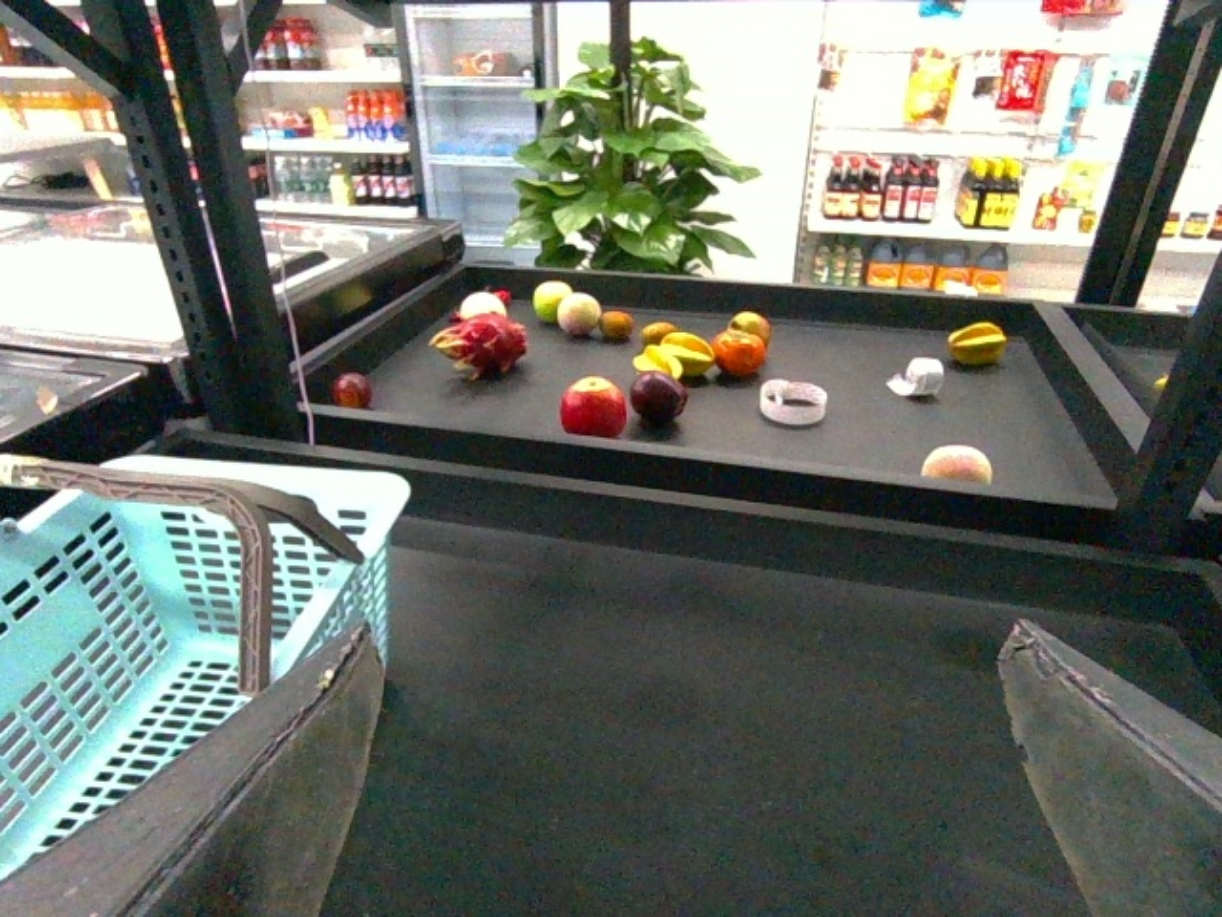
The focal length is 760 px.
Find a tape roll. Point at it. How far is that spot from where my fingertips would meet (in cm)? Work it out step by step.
Where the fingertips would meet: at (671, 638), depth ≈ 10.0 cm
Tape roll: at (793, 402), depth ≈ 111.3 cm
Forward = object depth - fingertip depth = 111.3 - 10.0 = 101.3 cm
Right of the fingertips ≈ 25.8 cm
Down from the fingertips ≈ -11.8 cm
Distance = √(forward² + right² + down²) = √(101.3² + 25.8² + (-11.8)²) = 105.2 cm
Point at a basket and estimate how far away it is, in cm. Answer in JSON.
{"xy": [113, 631], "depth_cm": 64.2}
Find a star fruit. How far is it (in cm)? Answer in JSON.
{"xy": [980, 344], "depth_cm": 121.7}
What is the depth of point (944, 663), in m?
0.687
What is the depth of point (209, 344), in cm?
92.3
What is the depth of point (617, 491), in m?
0.827
